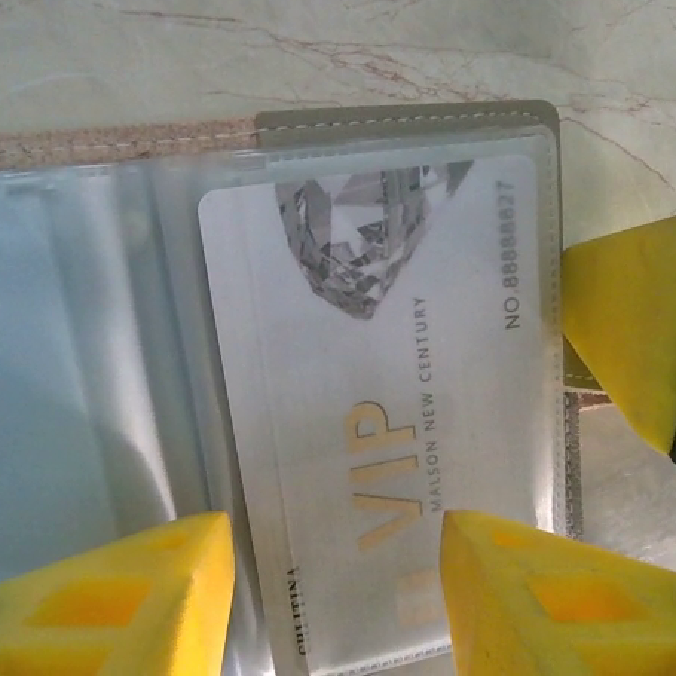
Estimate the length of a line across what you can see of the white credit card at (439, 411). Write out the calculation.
Physical size ~ 5.8 cm
Endpoints: (234, 439), (560, 395)
Size in the image = sqrt((560 - 234)**2 + (439 - 395)**2) = 329 px
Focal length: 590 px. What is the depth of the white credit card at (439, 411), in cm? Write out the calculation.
Distance = focal length * physical size / size in the image = 590 * 5.8 / 329 = 10.4 cm
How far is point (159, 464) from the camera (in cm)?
8.9
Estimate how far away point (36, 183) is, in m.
0.077
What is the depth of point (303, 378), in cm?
9.2
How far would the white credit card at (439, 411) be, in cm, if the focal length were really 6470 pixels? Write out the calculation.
Distance = focal length * physical size / size in the image = 6470 * 5.8 / 329 = 114.1 cm
